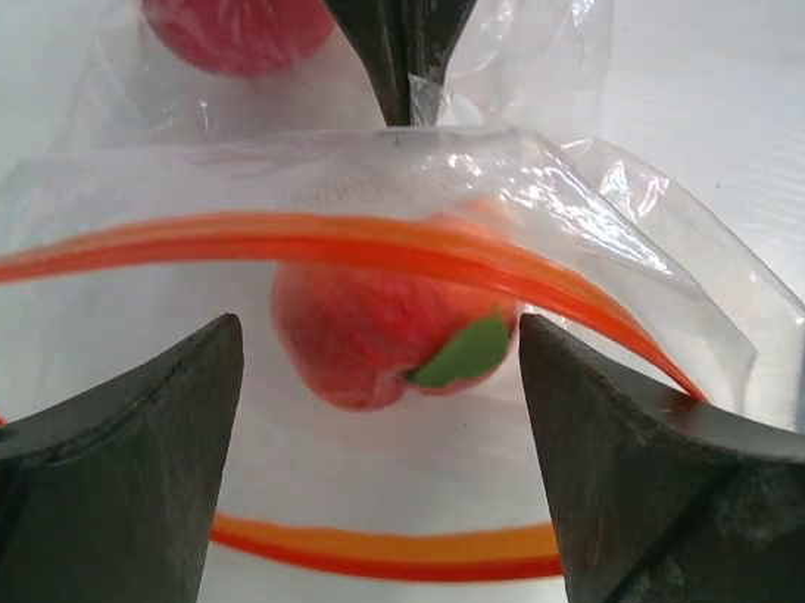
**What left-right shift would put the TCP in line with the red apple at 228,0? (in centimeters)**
Left by 5.2 centimeters.

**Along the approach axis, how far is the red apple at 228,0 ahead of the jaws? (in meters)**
~0.112 meters.

